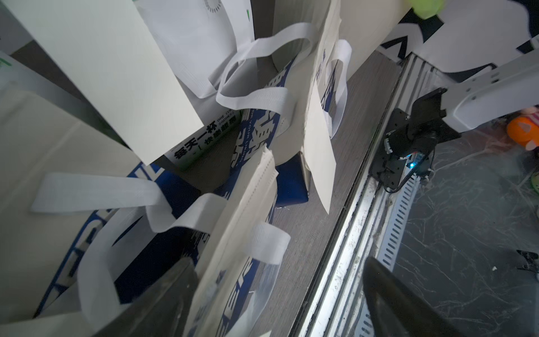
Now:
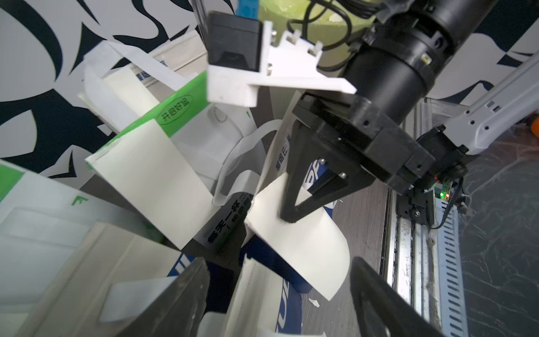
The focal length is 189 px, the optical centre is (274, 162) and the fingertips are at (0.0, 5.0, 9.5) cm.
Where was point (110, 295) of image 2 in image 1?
[44, 184]
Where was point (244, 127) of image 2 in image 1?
[240, 32]
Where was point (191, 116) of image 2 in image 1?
out of view
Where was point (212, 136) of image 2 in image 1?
[199, 26]
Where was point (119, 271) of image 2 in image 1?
[55, 158]
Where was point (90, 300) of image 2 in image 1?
[14, 184]
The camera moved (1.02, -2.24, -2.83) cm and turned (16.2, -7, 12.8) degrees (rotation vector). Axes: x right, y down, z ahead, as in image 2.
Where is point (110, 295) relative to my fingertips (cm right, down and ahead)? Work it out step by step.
In image 1: (44, 184)
Lens distortion: small
Corrected for the turn = (44, 184) rotated by (-16.2, 7, -12.8) degrees = (89, 283)
Disparity in x = 89 - 110 = -21 px
Pixels from centre = 89 - 274 = -185 px
Depth = (focal length * move right - pixels from centre * move ahead) / disparity = (189 * 1.02 - (-185) * (-2.83)) / (-21) = (192.78 - 523.55) / (-21) = -330.77 / (-21) = 15.8 cm
Right of the camera ~ -13.8 cm
Down from the camera ~ 10.4 cm
Offset = (right, down, depth) - fingertips = (-13.8, 10.4, 15.8) - (0.0, 5.0, 9.5) = (-13.8, 5.4, 6.3) cm
Between the fingers? no
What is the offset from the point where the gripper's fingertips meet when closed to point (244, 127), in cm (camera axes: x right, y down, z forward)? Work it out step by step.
In image 1: (240, 32)
Lens distortion: small, but non-square pixels can throw off triangulation
Depth by eye ~ 29.8 cm
Right of the camera ~ -4.8 cm
Down from the camera ~ -5.2 cm
Offset = (right, down, depth) - fingertips = (-4.8, -5.2, 29.8) - (0.0, 5.0, 9.5) = (-4.8, -10.2, 20.3) cm
Between the fingers? no
